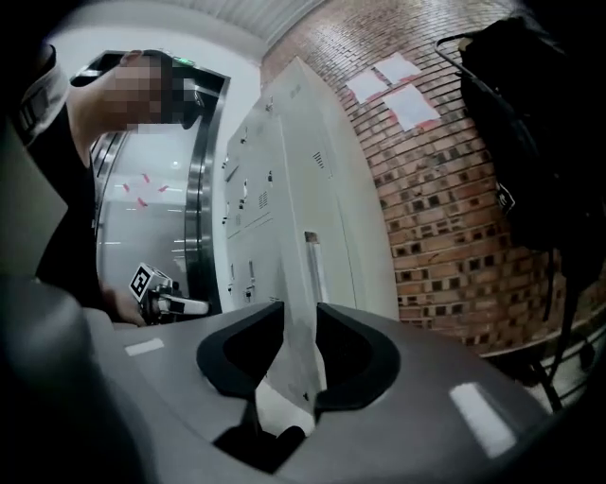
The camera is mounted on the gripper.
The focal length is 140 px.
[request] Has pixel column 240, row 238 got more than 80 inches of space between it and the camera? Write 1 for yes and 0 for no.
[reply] 0
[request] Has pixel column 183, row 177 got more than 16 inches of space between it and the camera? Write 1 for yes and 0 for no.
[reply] 1
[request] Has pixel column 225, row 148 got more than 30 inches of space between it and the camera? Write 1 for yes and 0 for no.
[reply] 1
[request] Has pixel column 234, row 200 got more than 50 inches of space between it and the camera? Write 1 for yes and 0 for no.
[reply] 0
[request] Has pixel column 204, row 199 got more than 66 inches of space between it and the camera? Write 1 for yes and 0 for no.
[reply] 0
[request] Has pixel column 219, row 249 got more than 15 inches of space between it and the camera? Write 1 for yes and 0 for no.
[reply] 1
